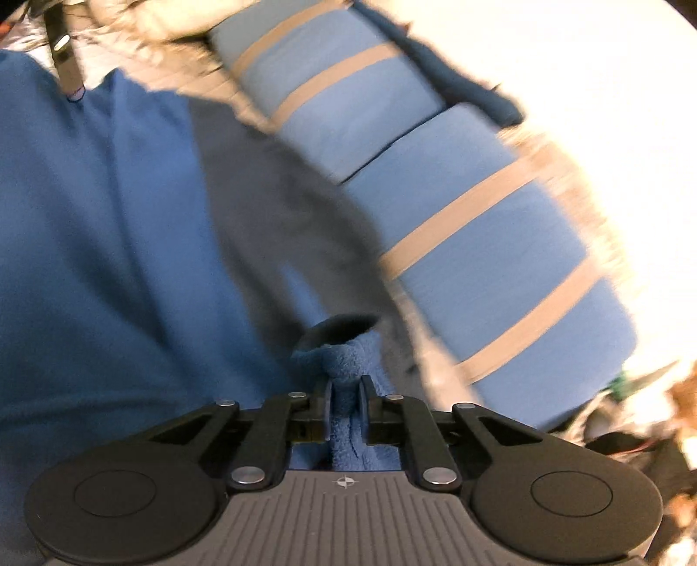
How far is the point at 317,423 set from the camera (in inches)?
3.48

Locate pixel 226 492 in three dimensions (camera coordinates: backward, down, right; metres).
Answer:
(-0.056, 0.037, -0.024)

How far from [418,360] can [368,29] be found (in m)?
0.608

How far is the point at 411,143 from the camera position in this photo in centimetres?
46.8

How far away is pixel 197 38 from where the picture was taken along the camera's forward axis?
578 mm

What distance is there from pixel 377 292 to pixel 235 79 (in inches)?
22.84

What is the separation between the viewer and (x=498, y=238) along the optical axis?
446mm

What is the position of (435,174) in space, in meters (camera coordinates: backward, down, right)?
(-0.461, -0.199, 0.133)

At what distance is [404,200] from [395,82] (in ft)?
0.738

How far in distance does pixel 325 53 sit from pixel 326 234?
1.293 ft

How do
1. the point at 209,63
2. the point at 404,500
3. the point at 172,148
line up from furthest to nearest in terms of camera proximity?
1. the point at 209,63
2. the point at 172,148
3. the point at 404,500

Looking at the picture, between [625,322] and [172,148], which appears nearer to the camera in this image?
[172,148]

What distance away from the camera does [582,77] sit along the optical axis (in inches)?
20.56

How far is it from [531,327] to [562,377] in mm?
105

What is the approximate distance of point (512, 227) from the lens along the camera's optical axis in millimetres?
440

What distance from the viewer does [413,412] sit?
8.5 cm

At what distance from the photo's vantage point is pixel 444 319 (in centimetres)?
48.3

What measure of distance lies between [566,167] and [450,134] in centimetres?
25.4

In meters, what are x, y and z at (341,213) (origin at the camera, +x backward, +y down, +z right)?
(-0.432, -0.123, -0.007)

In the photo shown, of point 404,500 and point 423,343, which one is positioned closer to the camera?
point 404,500

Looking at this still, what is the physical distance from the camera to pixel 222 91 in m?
0.554

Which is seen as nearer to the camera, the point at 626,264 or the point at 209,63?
the point at 626,264

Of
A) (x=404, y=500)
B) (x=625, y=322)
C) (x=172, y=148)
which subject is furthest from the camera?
(x=625, y=322)
